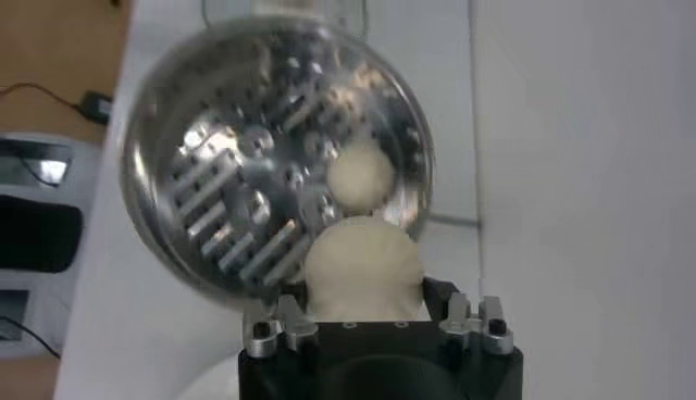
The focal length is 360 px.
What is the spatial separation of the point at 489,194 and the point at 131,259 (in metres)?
0.55

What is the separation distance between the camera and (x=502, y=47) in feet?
1.98

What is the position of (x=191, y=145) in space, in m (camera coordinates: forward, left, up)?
(0.391, 0.174, 0.067)

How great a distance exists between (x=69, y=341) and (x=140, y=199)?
28.1 cm

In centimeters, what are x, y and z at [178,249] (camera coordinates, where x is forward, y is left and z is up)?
(35.9, 17.3, -4.3)

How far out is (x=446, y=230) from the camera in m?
0.59

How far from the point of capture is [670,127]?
0.34m

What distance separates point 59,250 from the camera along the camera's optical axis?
2.877ft

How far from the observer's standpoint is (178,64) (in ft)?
1.13

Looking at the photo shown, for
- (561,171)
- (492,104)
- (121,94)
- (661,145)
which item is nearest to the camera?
(661,145)

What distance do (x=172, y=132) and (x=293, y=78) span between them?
153 mm

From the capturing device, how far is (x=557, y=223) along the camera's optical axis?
0.45m

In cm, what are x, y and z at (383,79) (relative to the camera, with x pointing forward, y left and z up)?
(39.5, -3.6, 14.0)

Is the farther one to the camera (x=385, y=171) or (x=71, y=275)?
(x=71, y=275)

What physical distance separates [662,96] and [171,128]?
0.51 m

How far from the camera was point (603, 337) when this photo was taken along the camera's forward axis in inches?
14.75

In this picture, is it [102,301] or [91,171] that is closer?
[102,301]

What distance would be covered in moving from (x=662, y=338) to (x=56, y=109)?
63.22 inches

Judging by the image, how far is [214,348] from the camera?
1.587ft

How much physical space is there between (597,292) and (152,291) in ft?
1.80

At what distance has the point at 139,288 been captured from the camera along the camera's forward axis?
19.01 inches

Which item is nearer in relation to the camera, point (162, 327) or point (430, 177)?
point (430, 177)

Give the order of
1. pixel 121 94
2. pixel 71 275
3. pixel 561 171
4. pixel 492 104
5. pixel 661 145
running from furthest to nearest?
1. pixel 71 275
2. pixel 492 104
3. pixel 121 94
4. pixel 561 171
5. pixel 661 145
